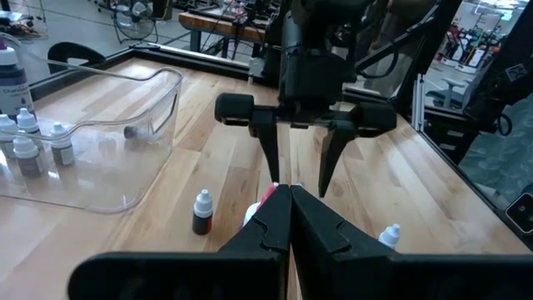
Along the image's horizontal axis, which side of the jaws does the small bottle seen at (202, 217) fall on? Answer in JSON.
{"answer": "left"}

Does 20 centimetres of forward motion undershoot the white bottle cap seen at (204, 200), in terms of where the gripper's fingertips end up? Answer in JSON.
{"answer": false}

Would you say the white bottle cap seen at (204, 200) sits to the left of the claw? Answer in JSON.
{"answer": true}

